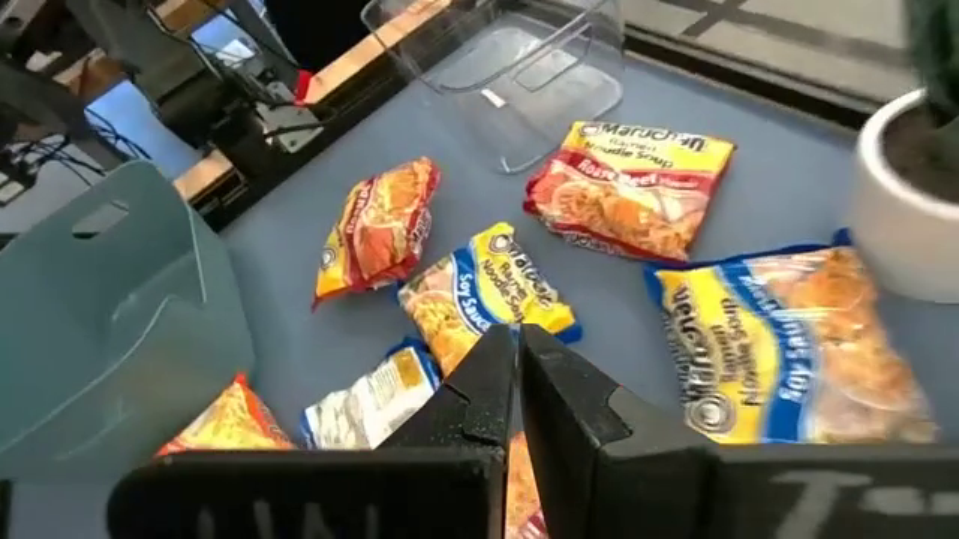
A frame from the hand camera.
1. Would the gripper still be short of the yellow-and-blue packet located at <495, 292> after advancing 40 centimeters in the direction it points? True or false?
False
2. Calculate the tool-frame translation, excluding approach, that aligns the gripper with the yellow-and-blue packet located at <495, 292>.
0.2 centimeters to the right, then 8.0 centimeters down
